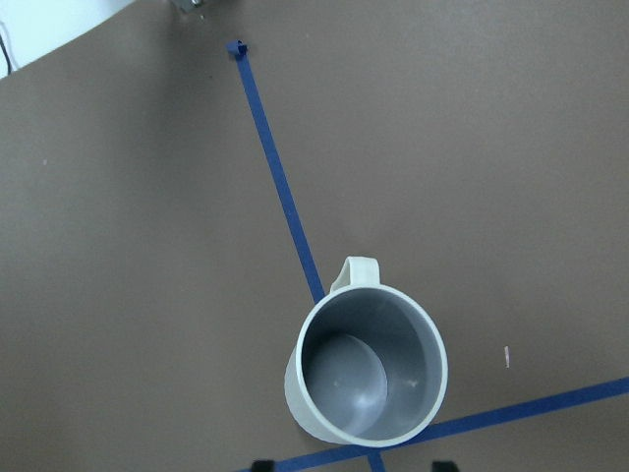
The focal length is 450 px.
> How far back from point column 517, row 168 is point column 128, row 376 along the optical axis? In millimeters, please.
72
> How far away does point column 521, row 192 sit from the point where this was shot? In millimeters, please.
316
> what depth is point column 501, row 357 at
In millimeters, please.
316
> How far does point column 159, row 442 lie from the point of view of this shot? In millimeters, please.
379
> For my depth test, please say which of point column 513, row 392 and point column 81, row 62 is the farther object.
point column 81, row 62
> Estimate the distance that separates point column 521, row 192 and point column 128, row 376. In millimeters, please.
347
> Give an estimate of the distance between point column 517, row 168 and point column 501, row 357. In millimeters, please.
132
